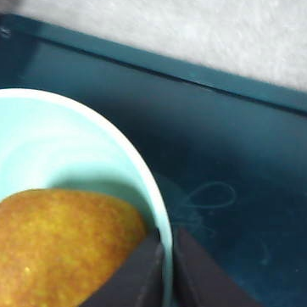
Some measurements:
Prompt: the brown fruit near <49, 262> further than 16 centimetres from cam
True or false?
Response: False.

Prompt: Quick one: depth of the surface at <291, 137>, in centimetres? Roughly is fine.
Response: Estimated at 19 centimetres.

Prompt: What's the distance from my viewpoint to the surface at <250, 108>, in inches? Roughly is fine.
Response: It's about 8 inches away.

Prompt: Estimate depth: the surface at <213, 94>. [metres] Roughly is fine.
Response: Maybe 0.20 metres.

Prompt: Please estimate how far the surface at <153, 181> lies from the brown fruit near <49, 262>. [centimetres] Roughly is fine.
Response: About 4 centimetres, straight-line.

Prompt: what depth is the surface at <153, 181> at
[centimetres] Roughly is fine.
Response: It's 10 centimetres away.

